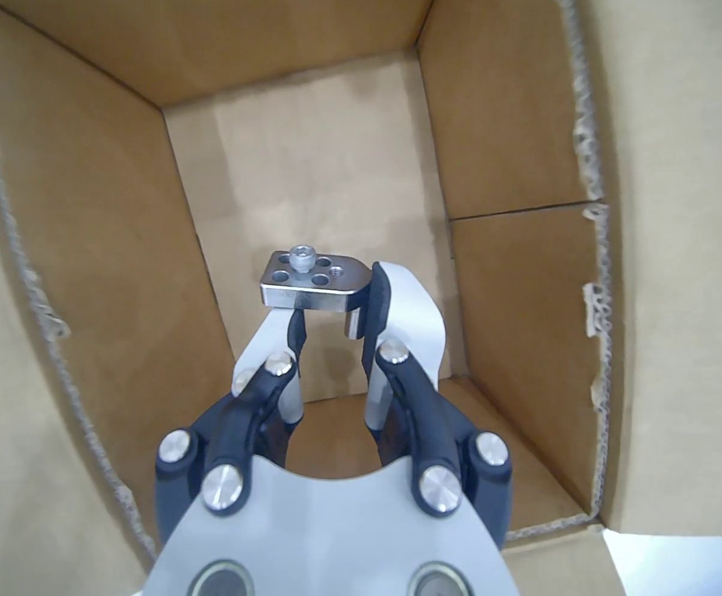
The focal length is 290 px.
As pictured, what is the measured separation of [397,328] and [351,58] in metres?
0.222

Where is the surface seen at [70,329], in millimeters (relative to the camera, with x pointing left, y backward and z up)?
(129, -114, -14)

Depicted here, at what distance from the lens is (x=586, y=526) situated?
0.448 ft

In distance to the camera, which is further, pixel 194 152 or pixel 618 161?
pixel 194 152

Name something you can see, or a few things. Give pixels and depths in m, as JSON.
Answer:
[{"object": "small metal plate", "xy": [314, 275], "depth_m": 0.108}]

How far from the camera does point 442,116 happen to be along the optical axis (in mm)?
217

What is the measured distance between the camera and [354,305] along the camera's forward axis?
0.364ft

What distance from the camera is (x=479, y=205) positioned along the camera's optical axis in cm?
19.6

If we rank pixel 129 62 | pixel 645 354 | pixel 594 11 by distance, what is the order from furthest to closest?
pixel 129 62 > pixel 645 354 > pixel 594 11

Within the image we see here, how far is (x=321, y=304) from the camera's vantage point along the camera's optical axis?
0.108 m

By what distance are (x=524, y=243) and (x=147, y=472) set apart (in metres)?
0.239

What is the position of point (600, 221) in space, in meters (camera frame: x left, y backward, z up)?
(-0.089, -0.105, 0.028)

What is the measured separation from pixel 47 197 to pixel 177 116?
0.514 ft

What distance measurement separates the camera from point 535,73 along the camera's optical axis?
0.387 feet

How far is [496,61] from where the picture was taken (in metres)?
0.142

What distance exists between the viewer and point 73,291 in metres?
0.117

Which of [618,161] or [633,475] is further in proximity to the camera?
[633,475]

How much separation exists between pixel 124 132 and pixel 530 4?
226mm
